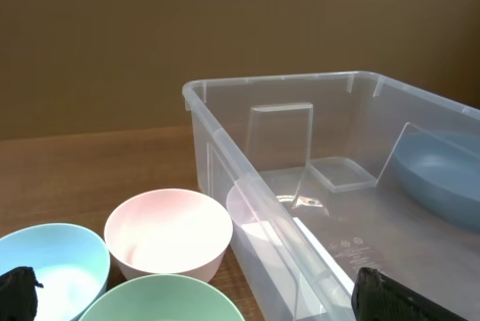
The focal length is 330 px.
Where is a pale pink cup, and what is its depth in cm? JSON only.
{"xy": [168, 232], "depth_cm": 35.7}
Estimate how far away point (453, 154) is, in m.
0.352
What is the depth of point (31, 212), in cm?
40.1
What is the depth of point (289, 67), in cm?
61.4
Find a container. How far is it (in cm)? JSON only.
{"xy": [360, 171], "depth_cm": 48.2}
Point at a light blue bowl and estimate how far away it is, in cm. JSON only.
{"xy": [59, 248], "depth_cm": 31.3}
